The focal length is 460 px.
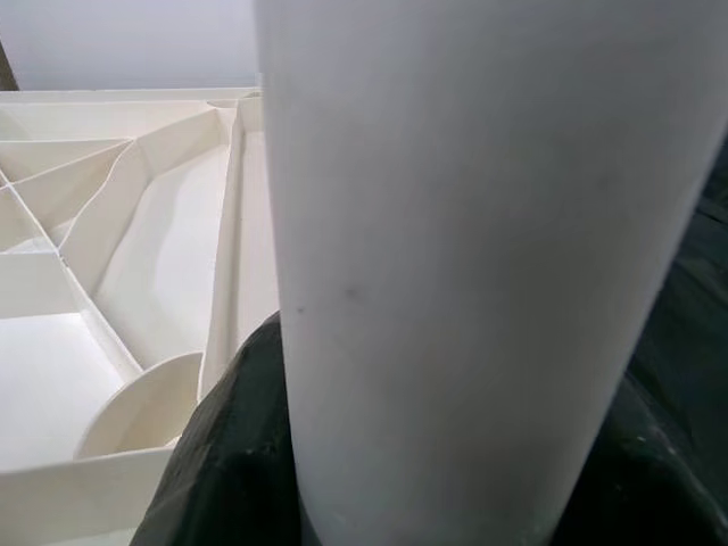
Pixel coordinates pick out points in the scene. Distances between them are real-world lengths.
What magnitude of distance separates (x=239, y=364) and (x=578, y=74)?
5.6 cm

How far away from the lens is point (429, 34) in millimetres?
44

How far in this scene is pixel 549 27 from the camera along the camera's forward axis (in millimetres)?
42

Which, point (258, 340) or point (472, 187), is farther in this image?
point (258, 340)

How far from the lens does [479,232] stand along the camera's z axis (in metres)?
0.050

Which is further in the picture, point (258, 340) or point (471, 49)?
point (258, 340)

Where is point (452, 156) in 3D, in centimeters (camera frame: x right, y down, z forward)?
(0.9, -1.2, 4.8)

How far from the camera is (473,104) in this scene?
0.045m

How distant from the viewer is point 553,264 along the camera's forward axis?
0.052m

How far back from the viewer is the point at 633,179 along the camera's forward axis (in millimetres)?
49

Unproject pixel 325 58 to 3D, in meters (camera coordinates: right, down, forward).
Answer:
(-0.004, -0.022, 0.048)

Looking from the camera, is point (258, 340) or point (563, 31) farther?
point (258, 340)

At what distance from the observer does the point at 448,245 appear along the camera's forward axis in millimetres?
51

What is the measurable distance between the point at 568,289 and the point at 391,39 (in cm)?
3.4

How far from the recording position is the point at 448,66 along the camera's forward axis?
0.147 feet

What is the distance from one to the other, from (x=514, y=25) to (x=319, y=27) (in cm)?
1.9

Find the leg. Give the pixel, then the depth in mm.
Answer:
(456, 262), 52 mm
